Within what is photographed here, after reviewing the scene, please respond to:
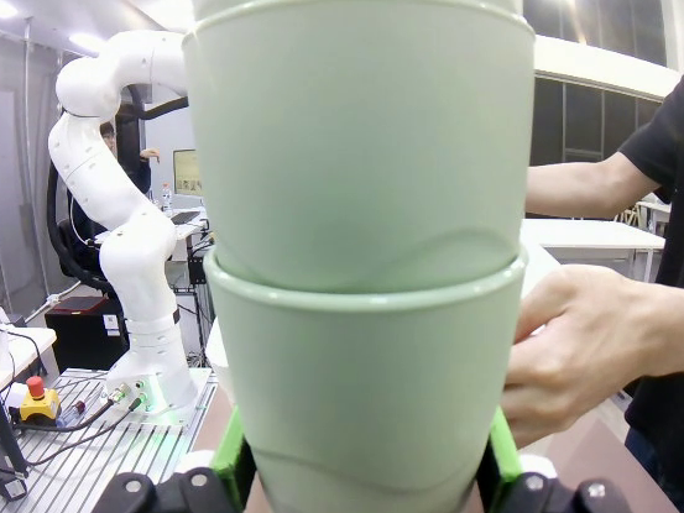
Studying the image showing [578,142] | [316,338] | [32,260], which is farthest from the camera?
[578,142]

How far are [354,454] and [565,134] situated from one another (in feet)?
23.543

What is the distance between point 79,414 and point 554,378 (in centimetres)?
93.3

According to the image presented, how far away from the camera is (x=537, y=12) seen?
513.7cm

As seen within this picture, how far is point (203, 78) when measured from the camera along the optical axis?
0.215ft

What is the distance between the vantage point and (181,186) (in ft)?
10.410

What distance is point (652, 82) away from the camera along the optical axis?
526.8cm

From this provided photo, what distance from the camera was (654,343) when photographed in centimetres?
21.6

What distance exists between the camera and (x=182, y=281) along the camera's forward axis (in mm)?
2466

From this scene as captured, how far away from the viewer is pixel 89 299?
2205 millimetres

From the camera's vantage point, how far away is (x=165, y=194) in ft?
10.586

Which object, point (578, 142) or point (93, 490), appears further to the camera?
point (578, 142)

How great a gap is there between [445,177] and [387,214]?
10 mm

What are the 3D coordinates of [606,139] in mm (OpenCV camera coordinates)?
(4192, -1915, 6004)

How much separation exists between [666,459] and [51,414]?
3.647 ft

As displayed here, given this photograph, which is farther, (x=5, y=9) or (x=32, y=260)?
(x=32, y=260)

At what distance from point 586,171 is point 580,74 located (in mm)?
6324

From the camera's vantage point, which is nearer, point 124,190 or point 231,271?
point 231,271

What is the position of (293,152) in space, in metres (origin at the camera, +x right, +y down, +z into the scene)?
(-0.007, -0.015, 0.062)

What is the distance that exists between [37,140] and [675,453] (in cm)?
444.9

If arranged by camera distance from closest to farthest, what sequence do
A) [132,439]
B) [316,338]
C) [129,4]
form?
1. [316,338]
2. [132,439]
3. [129,4]

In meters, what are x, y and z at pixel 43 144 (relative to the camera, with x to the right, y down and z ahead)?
(-2.728, -1.072, 3.339)

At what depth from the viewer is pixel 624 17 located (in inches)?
190.66
